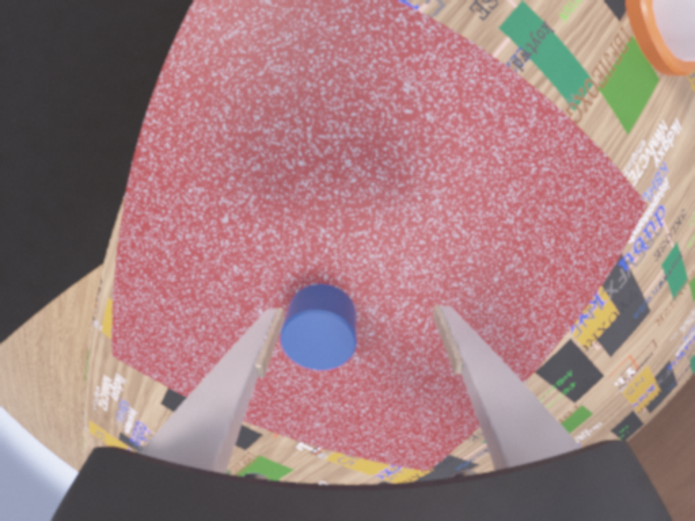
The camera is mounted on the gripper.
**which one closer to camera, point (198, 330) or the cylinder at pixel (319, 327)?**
The cylinder at pixel (319, 327).

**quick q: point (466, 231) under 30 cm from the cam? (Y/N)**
Y.

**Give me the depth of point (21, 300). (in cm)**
45.5 cm.

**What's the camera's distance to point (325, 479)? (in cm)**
32.8 cm.

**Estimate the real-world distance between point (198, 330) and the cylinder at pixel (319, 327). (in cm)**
11.7 cm.

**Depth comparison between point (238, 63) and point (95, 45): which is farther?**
Point (95, 45).

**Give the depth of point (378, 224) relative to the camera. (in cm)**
20.1 cm.

